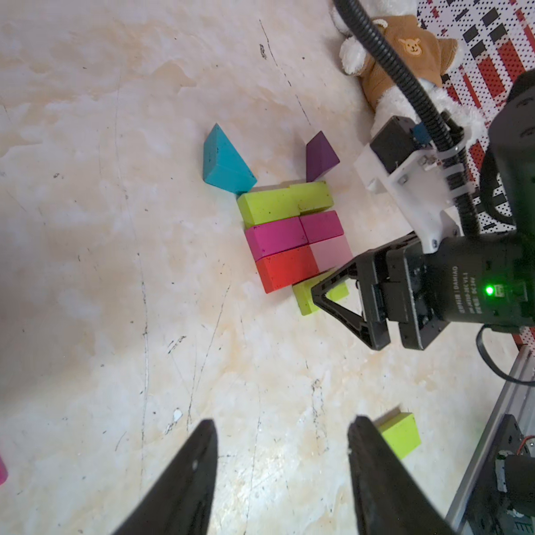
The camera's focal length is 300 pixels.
how wide would u say the red wooden block at column 285, row 268 is
Options: 2.9 cm | 1.6 cm
Answer: 2.9 cm
How far does the red wooden block at column 285, row 268 lie from the point of view of this shot?
Options: 18.5 cm | 27.9 cm
Answer: 27.9 cm
